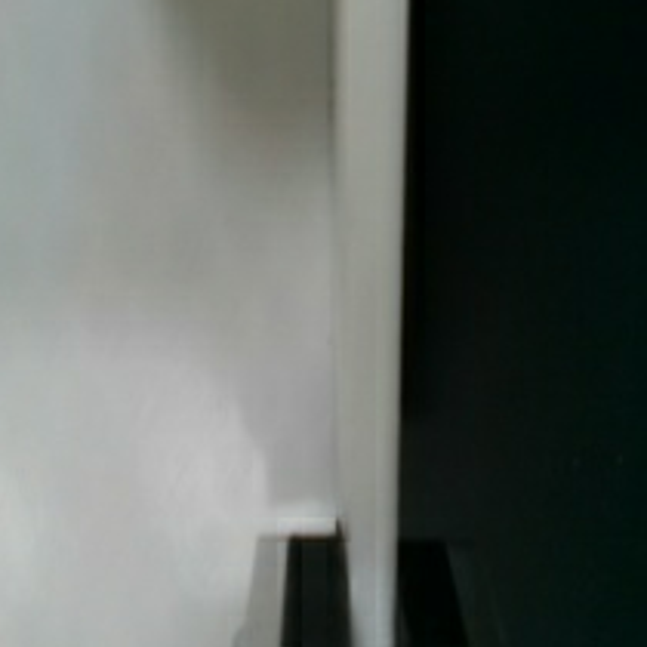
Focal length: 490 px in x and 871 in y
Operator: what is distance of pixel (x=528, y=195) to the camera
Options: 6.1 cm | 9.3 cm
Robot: 9.3 cm
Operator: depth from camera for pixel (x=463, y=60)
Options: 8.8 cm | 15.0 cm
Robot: 8.8 cm
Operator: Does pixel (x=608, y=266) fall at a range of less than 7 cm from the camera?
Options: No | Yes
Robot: No
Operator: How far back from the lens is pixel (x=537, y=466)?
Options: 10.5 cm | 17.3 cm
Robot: 10.5 cm
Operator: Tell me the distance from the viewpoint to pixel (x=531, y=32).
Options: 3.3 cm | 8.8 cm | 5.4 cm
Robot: 8.8 cm
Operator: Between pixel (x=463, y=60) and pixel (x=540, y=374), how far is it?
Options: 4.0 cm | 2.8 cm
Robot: 4.0 cm
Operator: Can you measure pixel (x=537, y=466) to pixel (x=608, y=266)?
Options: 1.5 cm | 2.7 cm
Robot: 2.7 cm
